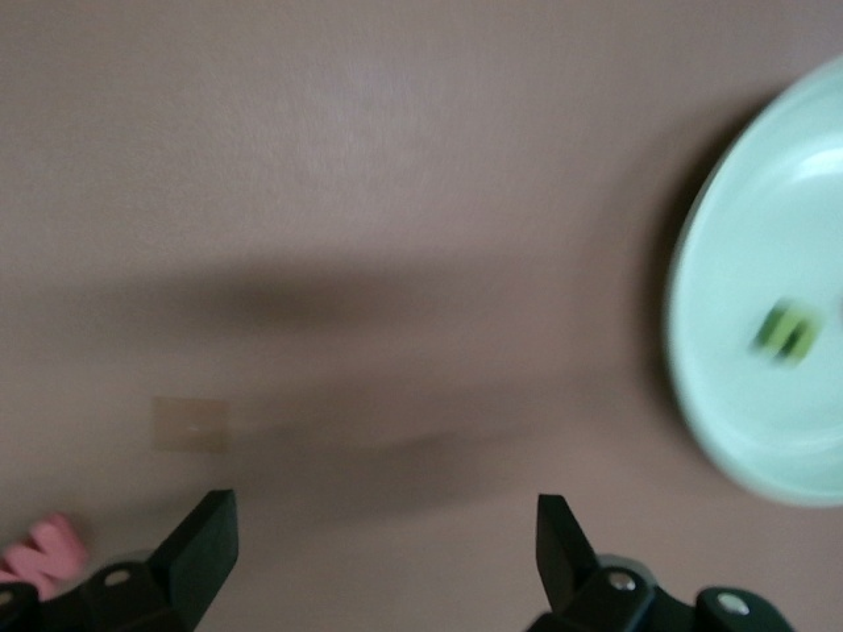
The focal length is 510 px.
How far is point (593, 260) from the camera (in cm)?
22.3
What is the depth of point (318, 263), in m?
0.206
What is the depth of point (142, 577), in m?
0.106
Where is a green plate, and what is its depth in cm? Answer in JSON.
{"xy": [759, 250], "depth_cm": 23.0}
